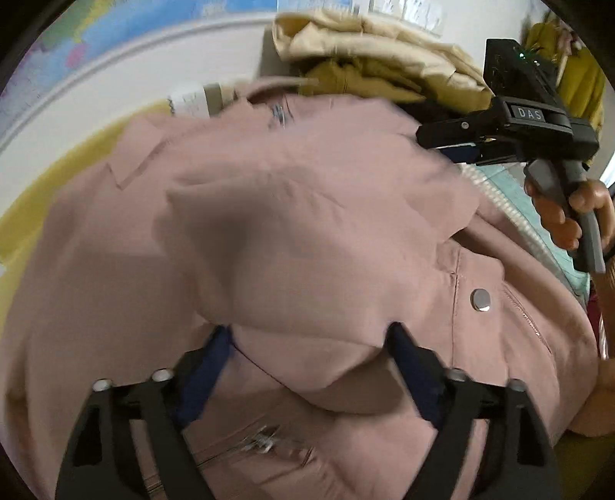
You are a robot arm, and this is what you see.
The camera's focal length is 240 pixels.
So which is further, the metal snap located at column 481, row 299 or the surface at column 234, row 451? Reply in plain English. My answer is the metal snap located at column 481, row 299.
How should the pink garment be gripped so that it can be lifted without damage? Pinch a thick fold, avoiding the zippers.
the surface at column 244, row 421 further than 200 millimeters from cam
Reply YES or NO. NO
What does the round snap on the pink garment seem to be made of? It seems to be made of metal.
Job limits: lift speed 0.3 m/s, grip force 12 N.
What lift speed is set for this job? The lift speed is set to 0.3 m/s.
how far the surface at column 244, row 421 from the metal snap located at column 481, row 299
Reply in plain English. Around 172 millimeters.
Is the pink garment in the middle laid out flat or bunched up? It is bunched up in the middle.
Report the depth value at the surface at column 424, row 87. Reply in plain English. I'd estimate 241 millimeters.
